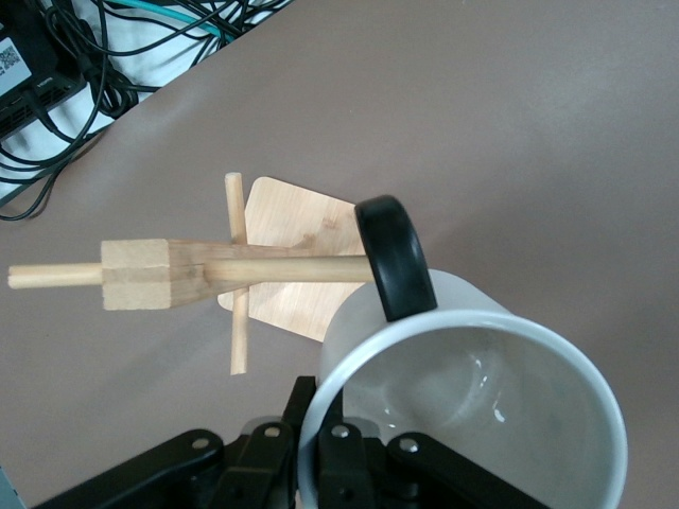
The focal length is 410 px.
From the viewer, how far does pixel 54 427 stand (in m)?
0.508

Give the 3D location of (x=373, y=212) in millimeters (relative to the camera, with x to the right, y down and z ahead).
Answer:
(10, -14, 126)

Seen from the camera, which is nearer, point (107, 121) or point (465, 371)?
point (465, 371)

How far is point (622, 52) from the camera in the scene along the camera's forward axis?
1.491ft

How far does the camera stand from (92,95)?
0.491m

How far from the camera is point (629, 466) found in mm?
458

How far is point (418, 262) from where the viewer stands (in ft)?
0.402

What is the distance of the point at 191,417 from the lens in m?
0.495

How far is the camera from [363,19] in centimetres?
47.4

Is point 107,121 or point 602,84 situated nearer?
point 602,84

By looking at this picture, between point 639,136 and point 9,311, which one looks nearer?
point 639,136

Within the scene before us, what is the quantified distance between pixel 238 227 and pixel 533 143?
36.5 centimetres

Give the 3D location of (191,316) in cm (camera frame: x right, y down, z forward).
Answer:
(-18.2, 6.9, 49.4)

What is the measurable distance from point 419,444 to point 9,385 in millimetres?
606

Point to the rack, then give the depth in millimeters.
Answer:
(203, 270), 170 millimeters

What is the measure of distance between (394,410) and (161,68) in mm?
495

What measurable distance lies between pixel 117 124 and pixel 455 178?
1.350 feet

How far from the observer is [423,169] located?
47.1 centimetres
